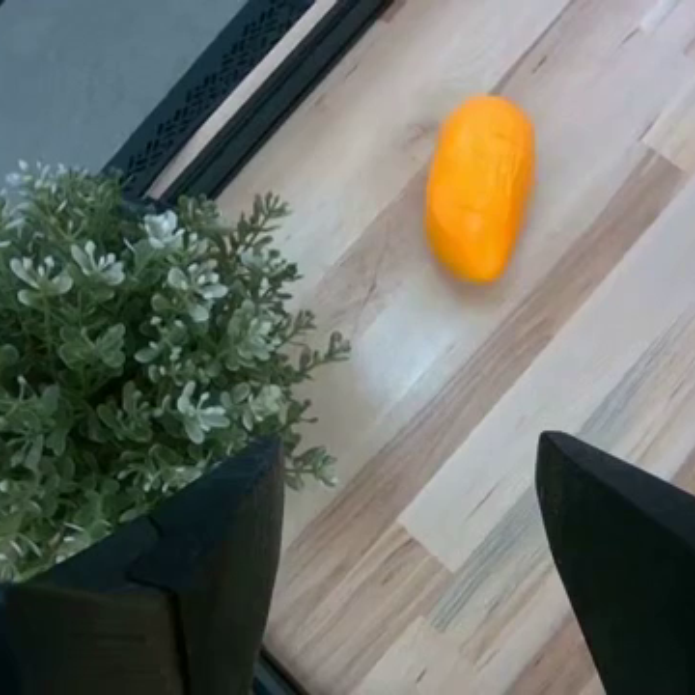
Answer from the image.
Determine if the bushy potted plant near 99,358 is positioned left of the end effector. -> yes
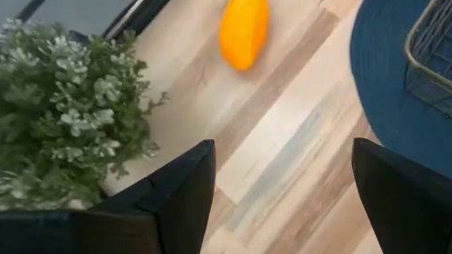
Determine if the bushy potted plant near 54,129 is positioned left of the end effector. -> yes
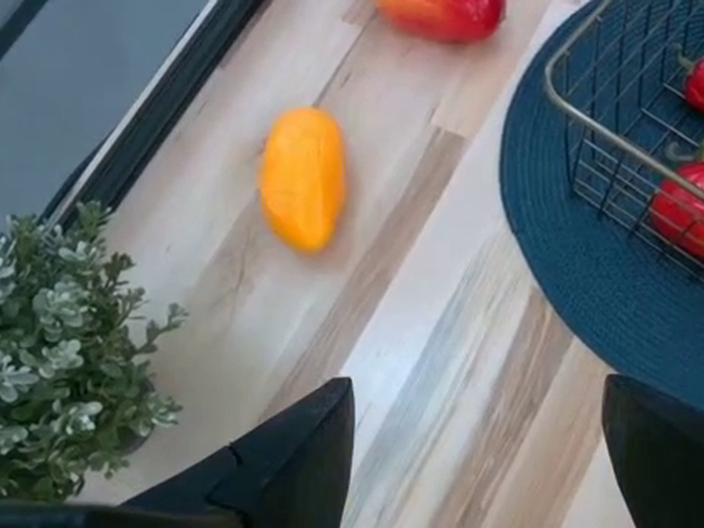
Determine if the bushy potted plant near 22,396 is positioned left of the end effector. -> yes
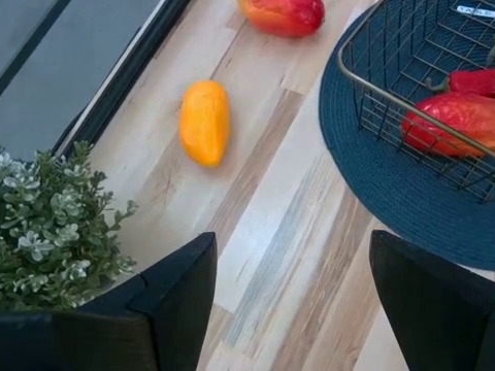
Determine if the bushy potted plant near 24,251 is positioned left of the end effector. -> yes
